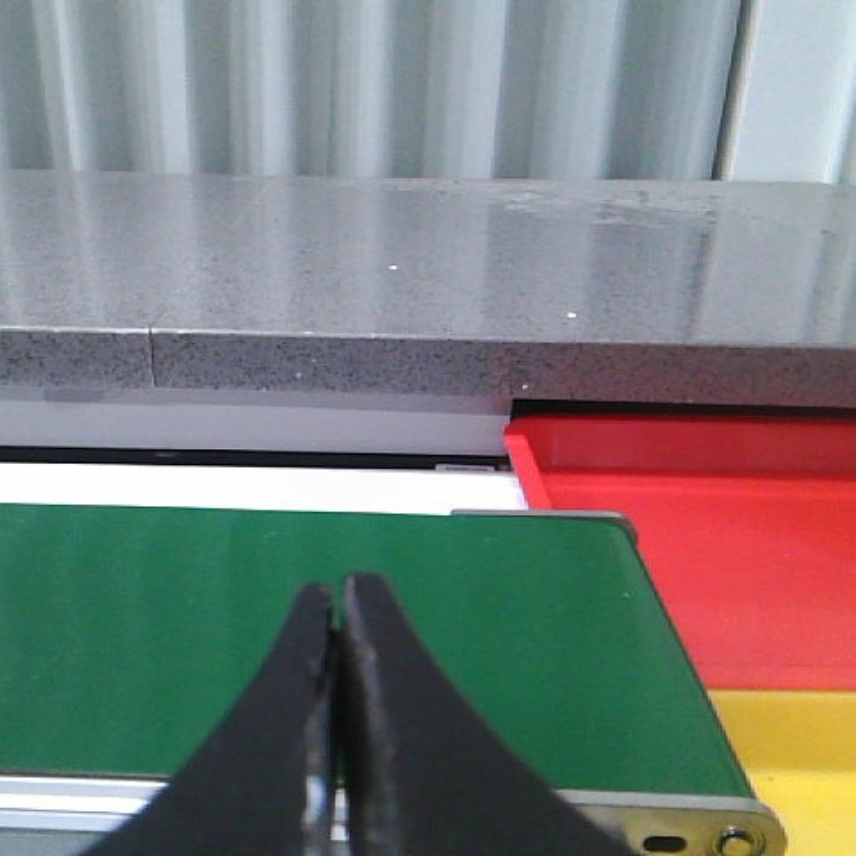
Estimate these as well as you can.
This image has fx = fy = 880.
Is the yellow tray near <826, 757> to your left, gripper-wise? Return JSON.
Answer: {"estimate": false}
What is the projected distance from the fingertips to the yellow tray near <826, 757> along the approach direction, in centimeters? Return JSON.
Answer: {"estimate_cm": 17.0}
